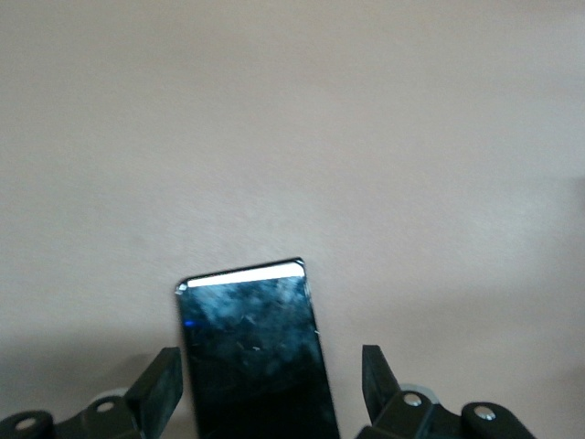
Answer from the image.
What's the spatial distance between the surface at (85, 75) and the surface at (5, 232) (inches)? Digits only. 3.8
What depth would a depth sensor at the camera report for the surface at (194, 331) (inches)? Digits only. 7.4
Check whether the distance from the camera to the surface at (169, 97) is below 6 inches. Reply YES or NO. NO
Let me know the depth of the surface at (5, 232). Give it in inches. Digits only. 6.9
If you measured straight from the surface at (290, 273) to the surface at (169, 97) with a ruler, what would you get (inches)? Digits only. 5.1
Need depth of the surface at (484, 120) from the camera. Give it in inches. Digits only. 11.3
From this vantage point, how far off is the surface at (290, 273) (inches)? Digits only. 8.3
